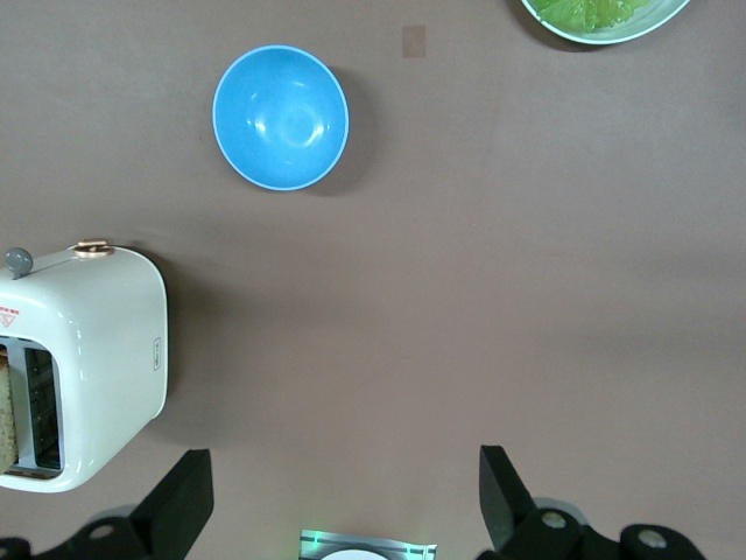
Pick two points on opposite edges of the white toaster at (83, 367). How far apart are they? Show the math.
Real size ≈ 25.2 cm
Opposite edges: (83, 242), (83, 481)
Size in pixels = 481 − 242 = 239 px
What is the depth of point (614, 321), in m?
0.532
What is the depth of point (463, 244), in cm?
51.8
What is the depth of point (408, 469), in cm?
60.6
